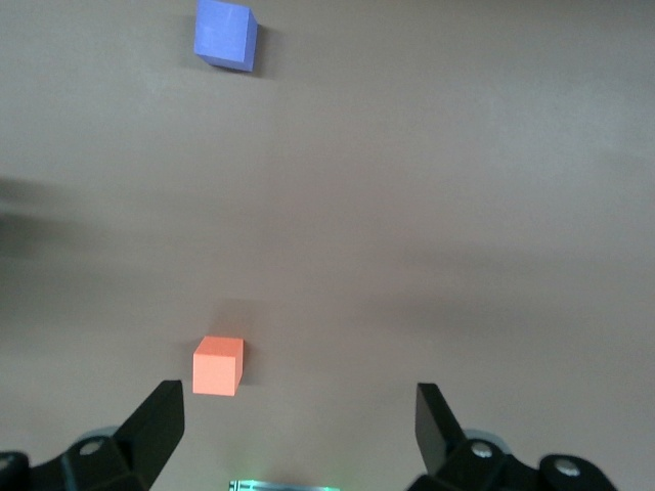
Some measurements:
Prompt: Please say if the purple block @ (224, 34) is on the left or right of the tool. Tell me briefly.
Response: For the purple block @ (224, 34), it's left.

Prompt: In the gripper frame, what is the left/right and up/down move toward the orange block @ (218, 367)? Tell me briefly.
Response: It's 14.5cm left and 15.8cm down.

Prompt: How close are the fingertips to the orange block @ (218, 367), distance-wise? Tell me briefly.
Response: I estimate 44.1cm.

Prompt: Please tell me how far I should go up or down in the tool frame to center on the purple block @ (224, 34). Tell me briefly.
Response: That's 27.2cm up, gripper frame.

